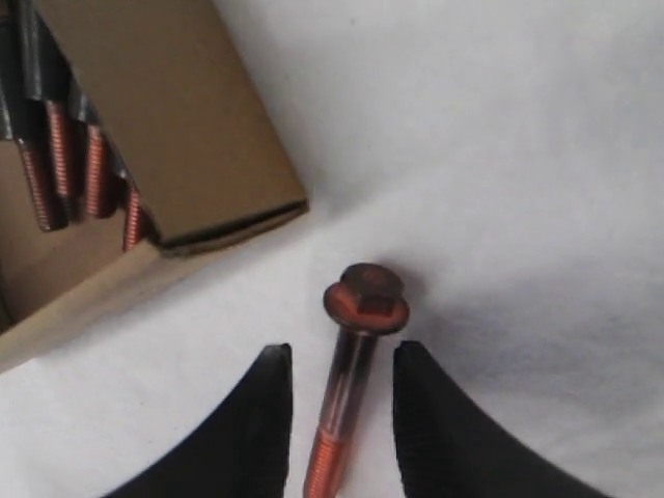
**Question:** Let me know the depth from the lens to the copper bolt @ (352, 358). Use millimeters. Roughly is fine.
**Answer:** 117 millimeters.

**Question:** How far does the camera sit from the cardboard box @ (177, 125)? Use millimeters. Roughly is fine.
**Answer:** 92 millimeters.

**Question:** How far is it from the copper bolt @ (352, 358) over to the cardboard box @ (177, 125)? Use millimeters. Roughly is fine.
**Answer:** 64 millimeters.

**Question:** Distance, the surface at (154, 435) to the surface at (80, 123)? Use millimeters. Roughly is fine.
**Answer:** 102 millimeters.

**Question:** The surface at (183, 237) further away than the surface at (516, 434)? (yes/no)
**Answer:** No.

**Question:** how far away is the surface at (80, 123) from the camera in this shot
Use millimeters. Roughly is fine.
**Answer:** 145 millimeters.

